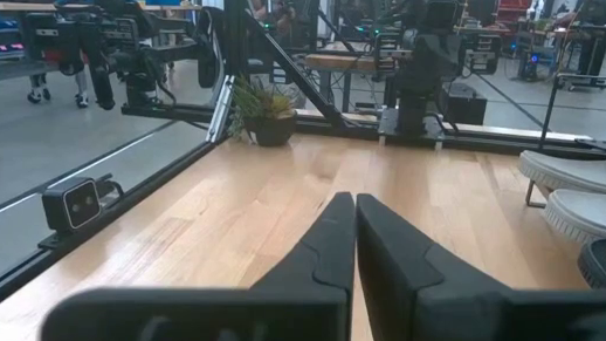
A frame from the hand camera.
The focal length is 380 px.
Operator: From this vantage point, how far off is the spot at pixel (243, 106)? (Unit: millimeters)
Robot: About 680mm
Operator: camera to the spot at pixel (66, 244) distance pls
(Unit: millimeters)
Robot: About 407mm
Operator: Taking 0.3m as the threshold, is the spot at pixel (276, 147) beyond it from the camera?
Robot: Yes
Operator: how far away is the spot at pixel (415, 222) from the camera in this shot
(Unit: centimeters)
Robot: About 46.4cm
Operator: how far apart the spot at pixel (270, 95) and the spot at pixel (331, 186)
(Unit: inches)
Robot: About 9.0in
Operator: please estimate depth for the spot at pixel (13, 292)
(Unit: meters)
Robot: About 0.353m
